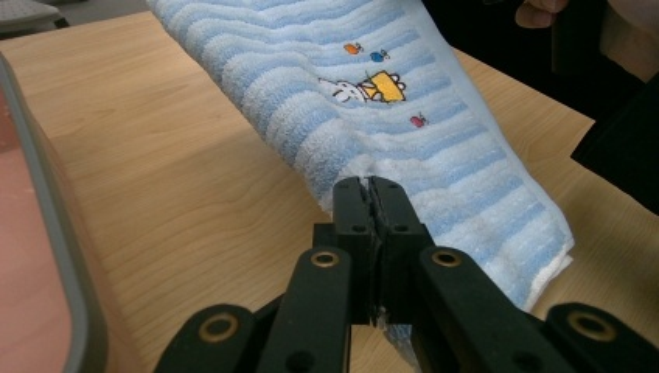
Depth estimate for the surface at [84, 159], please. (in meters) Answer: 0.266 meters.
Work out how far the surface at [176, 328] is from the camera's viewpoint. (in meters) Answer: 0.190 meters.
Distance between the surface at [554, 190] and the surface at [73, 69] please
(in meters) Answer: 0.471 meters.
Figure out whether the surface at [177, 157] or the surface at [207, 243] is nearer the camera. Answer: The surface at [207, 243].
